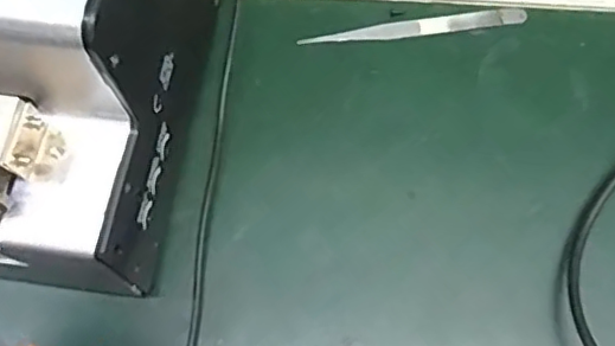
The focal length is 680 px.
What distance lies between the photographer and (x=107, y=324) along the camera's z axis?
324mm

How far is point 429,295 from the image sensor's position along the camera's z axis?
1.087 feet

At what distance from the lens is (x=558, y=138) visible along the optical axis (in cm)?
35.5

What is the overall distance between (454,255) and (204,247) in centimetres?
12.1

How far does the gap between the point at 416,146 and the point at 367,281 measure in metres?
0.074

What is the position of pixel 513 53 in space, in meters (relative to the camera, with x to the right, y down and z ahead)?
(0.115, -0.066, 0.370)

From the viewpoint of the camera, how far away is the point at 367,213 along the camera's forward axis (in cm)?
34.5

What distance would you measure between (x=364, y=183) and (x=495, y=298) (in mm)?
84

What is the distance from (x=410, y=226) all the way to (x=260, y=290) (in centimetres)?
7.9

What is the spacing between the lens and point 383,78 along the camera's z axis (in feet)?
1.207

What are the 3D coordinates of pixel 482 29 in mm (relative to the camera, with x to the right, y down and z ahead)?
(100, -81, 375)

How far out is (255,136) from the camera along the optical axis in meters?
0.353

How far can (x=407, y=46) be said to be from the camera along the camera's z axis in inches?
14.70

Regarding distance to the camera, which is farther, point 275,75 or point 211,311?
point 275,75

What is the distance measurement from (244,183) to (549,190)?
6.10 inches

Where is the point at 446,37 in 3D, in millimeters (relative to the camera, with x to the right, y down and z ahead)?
(78, -76, 374)

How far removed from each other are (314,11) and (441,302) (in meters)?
0.173

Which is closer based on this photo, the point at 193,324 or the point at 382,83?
the point at 193,324

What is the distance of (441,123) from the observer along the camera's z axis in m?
0.360

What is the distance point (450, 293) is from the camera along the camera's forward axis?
13.06 inches
